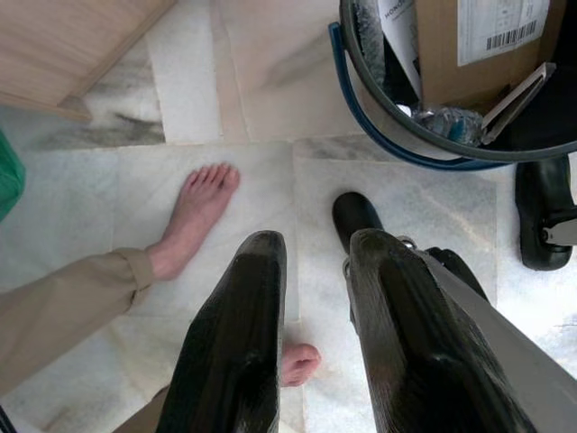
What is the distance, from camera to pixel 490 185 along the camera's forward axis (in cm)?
57.2

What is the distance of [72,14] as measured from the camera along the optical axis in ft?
1.503

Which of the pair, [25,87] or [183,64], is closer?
[25,87]

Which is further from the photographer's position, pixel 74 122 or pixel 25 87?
pixel 74 122

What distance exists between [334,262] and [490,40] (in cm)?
38.7

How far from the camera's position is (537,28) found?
37.9 cm

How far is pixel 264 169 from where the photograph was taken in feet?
2.124

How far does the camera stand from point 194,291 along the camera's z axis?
2.261 feet

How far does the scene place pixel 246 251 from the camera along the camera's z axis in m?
0.077

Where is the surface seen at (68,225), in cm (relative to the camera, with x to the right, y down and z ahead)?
(-45.1, 1.9, 73.3)

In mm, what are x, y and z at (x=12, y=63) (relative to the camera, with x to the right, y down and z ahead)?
(-355, -192, 462)

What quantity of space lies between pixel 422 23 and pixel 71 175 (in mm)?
682

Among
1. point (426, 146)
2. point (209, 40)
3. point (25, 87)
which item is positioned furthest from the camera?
point (209, 40)

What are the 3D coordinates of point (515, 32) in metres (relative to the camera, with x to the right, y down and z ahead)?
(0.231, -0.190, 0.379)

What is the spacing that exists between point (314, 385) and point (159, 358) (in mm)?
307

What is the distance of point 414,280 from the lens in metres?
0.070

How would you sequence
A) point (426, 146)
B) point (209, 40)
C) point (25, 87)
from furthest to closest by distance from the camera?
1. point (209, 40)
2. point (25, 87)
3. point (426, 146)

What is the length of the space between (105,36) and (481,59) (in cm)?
51.1

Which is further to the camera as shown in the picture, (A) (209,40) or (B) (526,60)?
(A) (209,40)

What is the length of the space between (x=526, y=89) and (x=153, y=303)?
678mm

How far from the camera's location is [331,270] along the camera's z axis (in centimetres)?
63.1

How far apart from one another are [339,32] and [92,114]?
57.6cm

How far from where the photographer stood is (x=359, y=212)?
587mm
